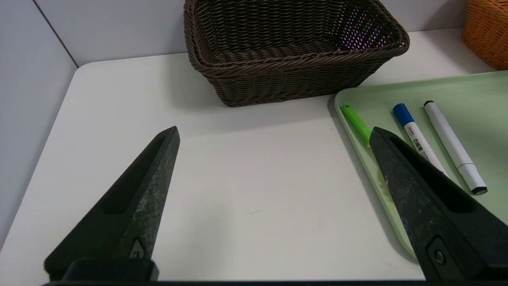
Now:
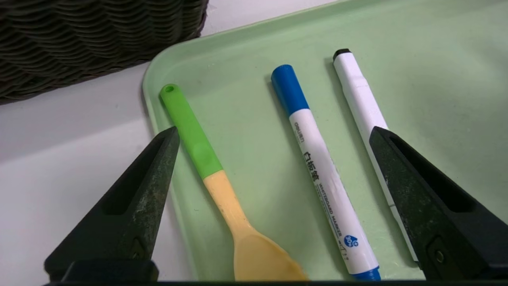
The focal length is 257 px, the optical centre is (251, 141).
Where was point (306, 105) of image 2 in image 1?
[413, 121]
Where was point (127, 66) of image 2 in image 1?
[322, 94]
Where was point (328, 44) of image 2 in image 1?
[421, 98]
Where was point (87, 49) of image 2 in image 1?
[323, 83]
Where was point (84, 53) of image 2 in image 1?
[320, 84]
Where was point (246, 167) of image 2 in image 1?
hidden
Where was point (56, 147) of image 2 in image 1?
[292, 123]
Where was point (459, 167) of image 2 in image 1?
[495, 161]
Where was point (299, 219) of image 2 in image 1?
hidden
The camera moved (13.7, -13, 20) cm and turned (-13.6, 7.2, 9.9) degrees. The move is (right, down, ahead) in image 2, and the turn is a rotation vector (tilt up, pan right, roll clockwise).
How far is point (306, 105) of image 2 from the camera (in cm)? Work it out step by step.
Match in image 1: (413, 121)
Lens distortion: small
With the camera's turn undone = (413, 121) rotated by (13.6, -7.2, -9.9) degrees = (368, 36)
Disparity in y = 36 - 105 = -69 px
Pixels from centre = 36 - 141 = -105 px
Depth = (focal length * move down - pixels from centre * move ahead) / disparity = (257 * (-13) - (-105) * 20) / (-69) = (-3341 - (-2100)) / (-69) = -1241 / (-69) = 18.0 cm
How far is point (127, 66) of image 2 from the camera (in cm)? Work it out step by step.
Match in image 1: (322, 94)
Lens distortion: small
With the camera's turn undone = (322, 94) rotated by (13.6, -7.2, -9.9) degrees = (278, 19)
Disparity in x = 278 - 127 = 151 px
Pixels from centre = 278 - 251 = 27 px
Depth = (focal length * move right - pixels from centre * move ahead) / disparity = (257 * 13.7 - 27 * 20) / 151 = (3520.9 - 540) / 151 = 2980.9 / 151 = 19.7 cm
